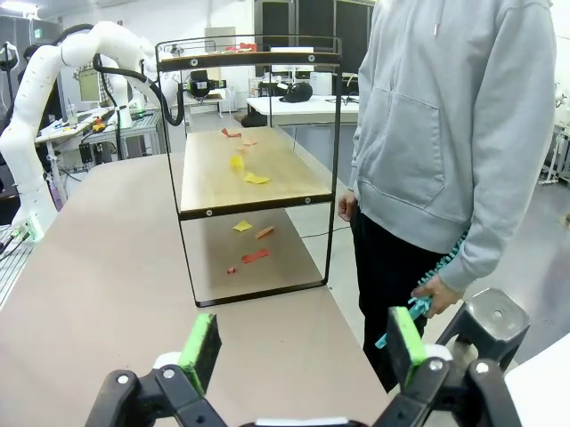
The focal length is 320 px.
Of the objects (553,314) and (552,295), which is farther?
(552,295)

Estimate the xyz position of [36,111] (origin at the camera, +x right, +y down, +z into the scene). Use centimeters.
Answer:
(-76.0, -33.6, 73.8)

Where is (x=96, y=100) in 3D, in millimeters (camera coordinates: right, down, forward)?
(-1965, -1268, 2806)

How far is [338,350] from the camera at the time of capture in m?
0.39

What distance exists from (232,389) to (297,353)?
0.10 m

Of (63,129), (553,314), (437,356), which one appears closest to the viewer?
(437,356)

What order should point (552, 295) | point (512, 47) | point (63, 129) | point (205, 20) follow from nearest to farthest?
point (512, 47) → point (552, 295) → point (63, 129) → point (205, 20)

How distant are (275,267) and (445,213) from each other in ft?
1.09

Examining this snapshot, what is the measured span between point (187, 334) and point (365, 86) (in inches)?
25.45

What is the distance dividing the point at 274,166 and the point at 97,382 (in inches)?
16.22

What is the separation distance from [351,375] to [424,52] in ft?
1.71

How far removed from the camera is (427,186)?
0.55 m

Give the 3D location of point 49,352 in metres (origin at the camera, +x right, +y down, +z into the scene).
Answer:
(-0.344, 0.194, 0.353)

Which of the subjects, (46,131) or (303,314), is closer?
(303,314)

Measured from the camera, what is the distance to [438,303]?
0.61m

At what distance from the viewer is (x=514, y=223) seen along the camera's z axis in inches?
17.56

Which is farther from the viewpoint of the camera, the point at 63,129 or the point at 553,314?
the point at 63,129

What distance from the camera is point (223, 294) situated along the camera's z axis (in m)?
0.49

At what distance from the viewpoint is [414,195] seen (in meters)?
0.58

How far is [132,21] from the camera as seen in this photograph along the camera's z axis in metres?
3.64

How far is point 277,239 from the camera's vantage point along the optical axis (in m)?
0.62

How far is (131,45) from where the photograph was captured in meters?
0.86

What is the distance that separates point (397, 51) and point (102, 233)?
72.1 centimetres
